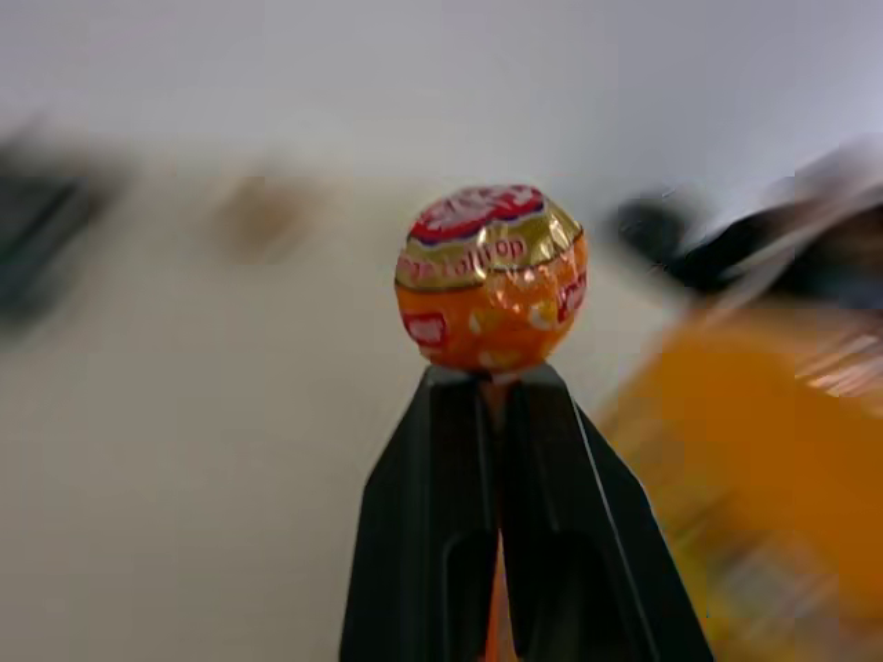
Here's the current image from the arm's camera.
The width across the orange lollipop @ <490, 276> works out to 1 inch.
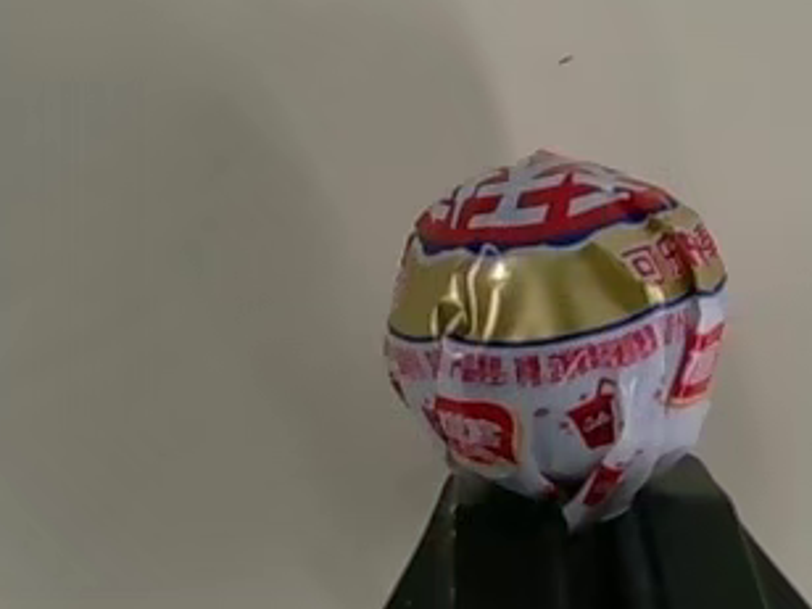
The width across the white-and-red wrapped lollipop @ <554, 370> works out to 1 inch.
